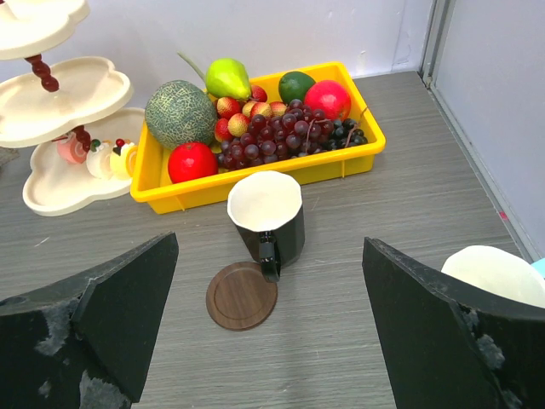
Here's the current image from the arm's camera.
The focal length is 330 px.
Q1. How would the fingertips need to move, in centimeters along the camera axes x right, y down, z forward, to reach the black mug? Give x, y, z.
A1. [-0.6, -2.2, 23.3]

